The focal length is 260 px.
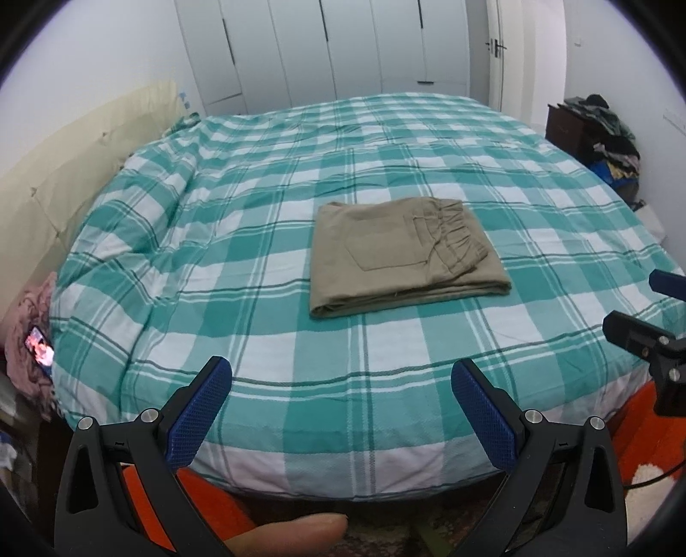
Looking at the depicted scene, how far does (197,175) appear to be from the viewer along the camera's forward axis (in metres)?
0.786

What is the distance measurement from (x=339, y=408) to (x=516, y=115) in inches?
131.71

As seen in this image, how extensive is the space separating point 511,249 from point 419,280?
0.213 metres

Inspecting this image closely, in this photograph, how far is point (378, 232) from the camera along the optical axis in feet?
1.447

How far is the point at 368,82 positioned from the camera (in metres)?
1.691

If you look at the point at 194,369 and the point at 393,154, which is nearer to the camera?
the point at 194,369

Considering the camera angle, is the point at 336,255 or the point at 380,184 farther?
the point at 380,184

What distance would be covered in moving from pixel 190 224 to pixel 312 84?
1824mm

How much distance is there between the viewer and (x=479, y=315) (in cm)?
33.0

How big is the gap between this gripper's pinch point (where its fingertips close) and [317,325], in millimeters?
240

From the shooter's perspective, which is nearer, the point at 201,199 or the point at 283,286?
the point at 283,286

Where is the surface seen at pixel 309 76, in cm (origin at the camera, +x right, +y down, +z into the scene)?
(-24.0, -165.8, 164.0)

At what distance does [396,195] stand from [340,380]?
413 mm

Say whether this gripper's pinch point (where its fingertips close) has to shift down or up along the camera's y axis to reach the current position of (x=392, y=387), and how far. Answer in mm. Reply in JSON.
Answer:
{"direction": "down", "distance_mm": 83}

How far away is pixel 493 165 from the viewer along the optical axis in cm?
59.7

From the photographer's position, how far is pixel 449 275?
0.353 m

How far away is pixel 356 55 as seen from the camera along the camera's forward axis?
1513 mm

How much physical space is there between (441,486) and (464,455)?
5.6 cm

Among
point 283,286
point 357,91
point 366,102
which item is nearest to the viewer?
point 283,286

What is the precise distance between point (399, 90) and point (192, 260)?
2150 mm

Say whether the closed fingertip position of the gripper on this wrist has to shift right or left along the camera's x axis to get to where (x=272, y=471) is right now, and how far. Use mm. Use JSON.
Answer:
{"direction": "left", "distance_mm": 75}

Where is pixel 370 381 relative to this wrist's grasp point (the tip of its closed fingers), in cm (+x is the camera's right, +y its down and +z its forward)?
(3.6, 7.9, 15.8)

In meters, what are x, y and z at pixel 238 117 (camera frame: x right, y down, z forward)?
(-0.565, -0.921, 1.186)

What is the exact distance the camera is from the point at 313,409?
0.897ft

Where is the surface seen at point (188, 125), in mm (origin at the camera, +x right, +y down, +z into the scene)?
(-802, -837, 1055)

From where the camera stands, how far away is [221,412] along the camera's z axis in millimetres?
271

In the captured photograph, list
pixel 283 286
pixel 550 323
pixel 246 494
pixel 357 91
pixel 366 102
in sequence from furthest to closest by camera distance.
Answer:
1. pixel 357 91
2. pixel 366 102
3. pixel 283 286
4. pixel 550 323
5. pixel 246 494
